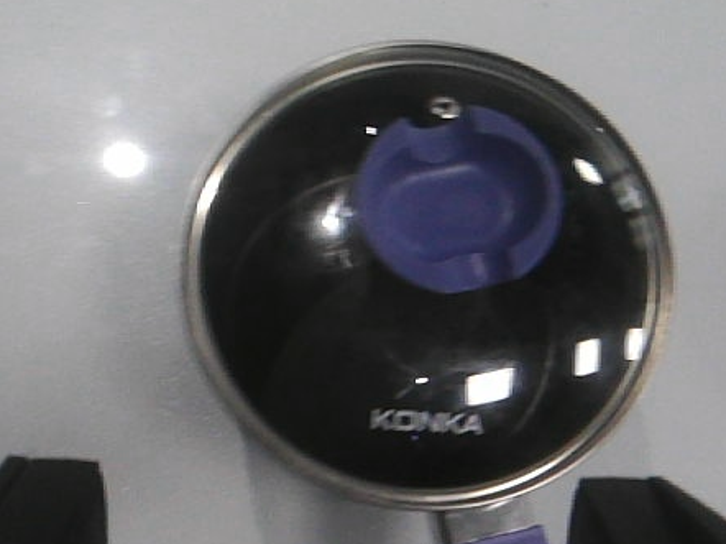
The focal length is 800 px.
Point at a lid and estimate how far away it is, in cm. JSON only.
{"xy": [429, 265], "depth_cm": 23.3}
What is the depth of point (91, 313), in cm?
35.8
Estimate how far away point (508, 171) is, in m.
0.245
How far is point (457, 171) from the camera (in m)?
0.246
